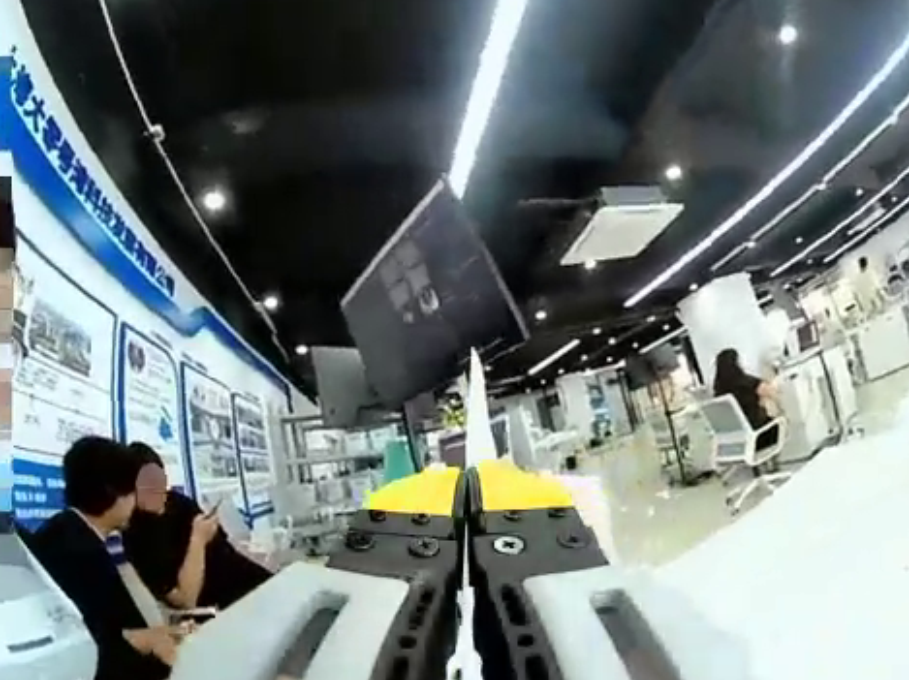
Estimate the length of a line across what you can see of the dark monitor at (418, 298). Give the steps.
True size: about 34.9 cm
Opposite edges: (387, 241), (459, 372)
Size in pixels = sqrt((459 - 387)^2 + (372 - 241)^2) = 149 px
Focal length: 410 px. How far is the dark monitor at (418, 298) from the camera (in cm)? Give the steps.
Distance from the camera = focal length * true size / size in pixels = 410 * 34.9 / 149 = 96.0 cm
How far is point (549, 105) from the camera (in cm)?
242.0
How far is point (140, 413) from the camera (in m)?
1.548
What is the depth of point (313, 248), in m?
3.286
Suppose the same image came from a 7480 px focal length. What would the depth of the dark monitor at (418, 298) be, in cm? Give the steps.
Distance from the camera = focal length * true size / size in pixels = 7480 * 34.9 / 149 = 1752.0 cm
